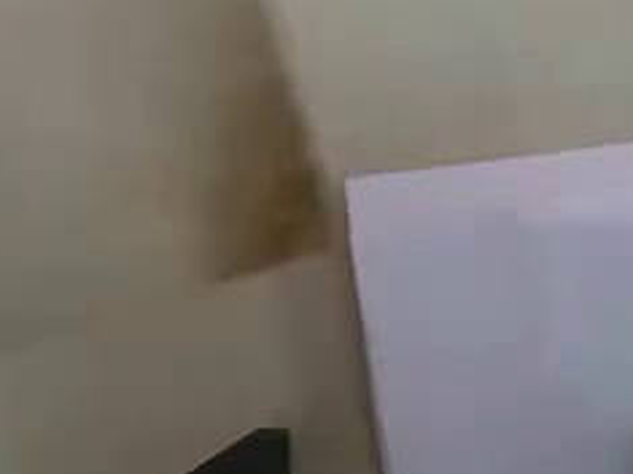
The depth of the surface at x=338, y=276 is 10.4 cm.
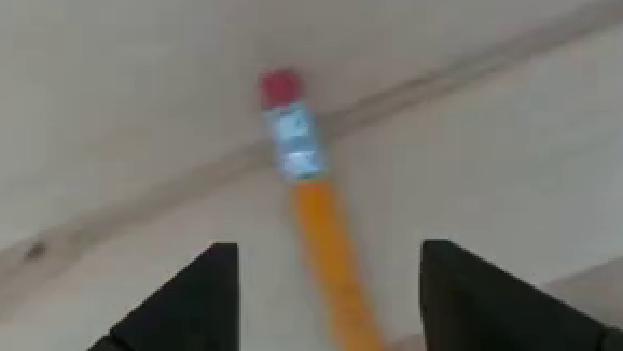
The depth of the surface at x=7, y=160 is 13.0 cm.
